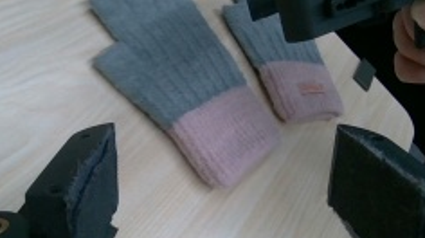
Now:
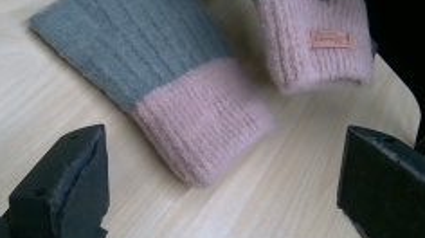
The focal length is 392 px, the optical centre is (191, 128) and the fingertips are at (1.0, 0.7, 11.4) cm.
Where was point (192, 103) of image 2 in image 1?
[215, 123]
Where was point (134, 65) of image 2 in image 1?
[170, 94]
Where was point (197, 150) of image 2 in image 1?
[219, 160]
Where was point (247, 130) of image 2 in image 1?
[258, 144]
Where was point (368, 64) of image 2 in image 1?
[338, 100]
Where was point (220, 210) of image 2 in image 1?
[236, 207]
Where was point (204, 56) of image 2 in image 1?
[224, 85]
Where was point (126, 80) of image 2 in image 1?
[165, 105]
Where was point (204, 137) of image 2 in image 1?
[224, 150]
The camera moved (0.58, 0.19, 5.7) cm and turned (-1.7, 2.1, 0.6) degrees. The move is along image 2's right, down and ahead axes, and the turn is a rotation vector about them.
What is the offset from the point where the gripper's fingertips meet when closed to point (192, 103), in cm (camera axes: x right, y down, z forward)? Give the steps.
Same point in image 1: (215, 123)
Lens distortion: small
With the camera's turn undone = (215, 123) rotated by (1.7, -2.1, -0.6) degrees = (201, 111)
Shift in x = 201 - 192 = 9 px, too small to triangulate
Estimated depth: about 19.9 cm
Right of the camera = (x - centre x) * depth / focal length = (192 - 191) * 19.9 / 392 = 0.1 cm
Down from the camera = (y - centre y) * depth / focal length = (103 - 128) * 19.9 / 392 = -1.3 cm
From the fingertips = (right, down, depth) - fingertips = (0.1, -1.3, 19.9) - (1.0, 0.7, 11.4) = (-0.9, -2.0, 8.5) cm
Would closing now pinch that exact spot? no
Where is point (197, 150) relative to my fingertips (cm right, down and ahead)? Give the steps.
Same point in image 1: (219, 160)
Lens distortion: small
With the camera's turn undone = (219, 160) rotated by (1.7, -2.1, -0.6) degrees = (205, 148)
Shift in x = 205 - 197 = 8 px, too small to triangulate
Estimated depth: about 18.5 cm
Right of the camera = (x - centre x) * depth / focal length = (197 - 191) * 18.5 / 392 = 0.3 cm
Down from the camera = (y - centre y) * depth / focal length = (150 - 128) * 18.5 / 392 = 1.0 cm
From the fingertips = (right, down, depth) - fingertips = (0.3, 1.0, 18.5) - (1.0, 0.7, 11.4) = (-0.7, 0.3, 7.1) cm
Would closing now pinch that exact spot? no
